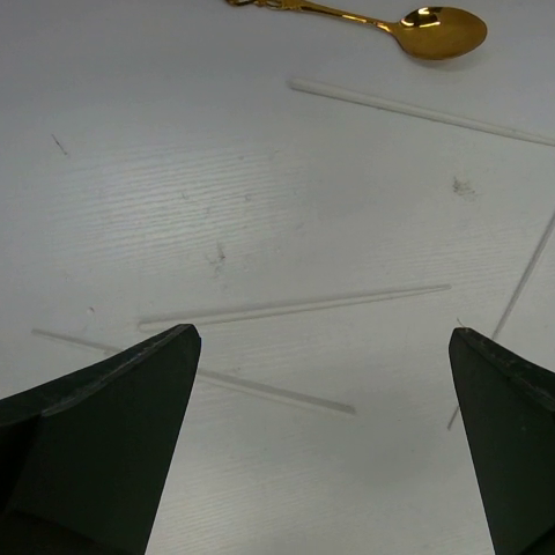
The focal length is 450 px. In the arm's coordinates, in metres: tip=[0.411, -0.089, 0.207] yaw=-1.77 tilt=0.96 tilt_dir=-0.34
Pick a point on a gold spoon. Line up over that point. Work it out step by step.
Gold spoon: pixel (431, 34)
Where the gripper would land: (283, 323)
Offset right in the image ≈ 0.106 m
Offset up in the image ≈ 0.219 m
Image right, in the arm's axes = (cos(yaw), sin(yaw)) = (cos(-1.77), sin(-1.77)) = (-0.198, -0.980)
Image up, in the arm's axes = (-sin(yaw), cos(yaw)) = (0.980, -0.198)
Move = offset right * image right + offset up * image up = 0.106 * (-0.198, -0.980) + 0.219 * (0.980, -0.198) = (0.194, -0.147) m
New position = tip + move = (0.411, -0.089) + (0.194, -0.147) = (0.605, -0.236) m
Length of the move = sqrt(0.194^2 + (-0.147)^2) = 0.243 m
Lined up already (within 0.02 m)? 0.243 >= 0.02, so no
